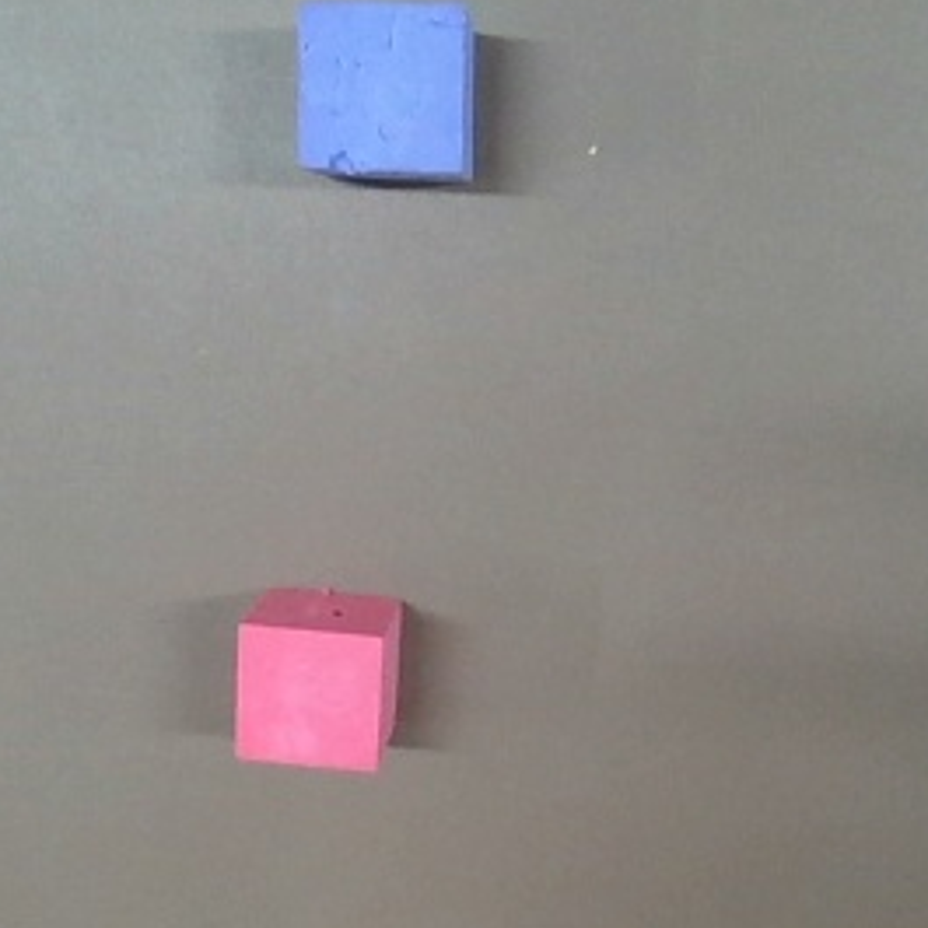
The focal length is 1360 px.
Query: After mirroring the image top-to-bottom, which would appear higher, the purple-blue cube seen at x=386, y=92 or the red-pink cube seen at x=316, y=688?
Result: the red-pink cube
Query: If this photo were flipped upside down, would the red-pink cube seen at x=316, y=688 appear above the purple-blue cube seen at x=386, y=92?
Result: yes
